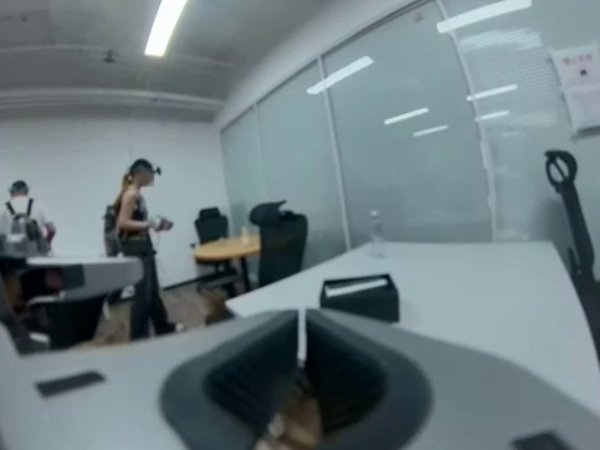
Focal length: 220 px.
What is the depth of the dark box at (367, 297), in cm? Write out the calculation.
Actual size ≈ 19.9 cm
Edges: (319, 297), (399, 297)
Apparent size = 399 - 319 = 80 px
Depth = focal length × actual size / apparent size = 220 × 19.9 / 80 = 54.7 cm
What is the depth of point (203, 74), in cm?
323.2
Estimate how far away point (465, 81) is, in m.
1.078
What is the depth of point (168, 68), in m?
2.809
